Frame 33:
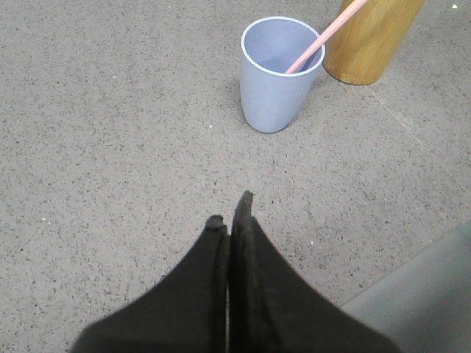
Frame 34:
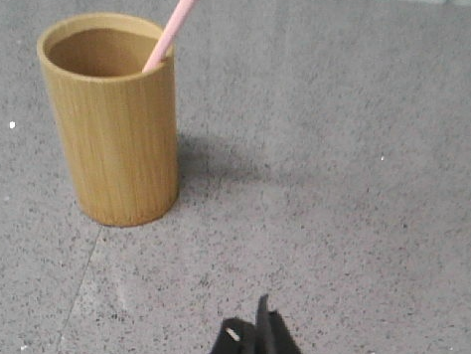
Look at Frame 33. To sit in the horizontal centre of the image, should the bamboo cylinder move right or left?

Left.

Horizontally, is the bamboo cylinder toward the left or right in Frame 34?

Left.

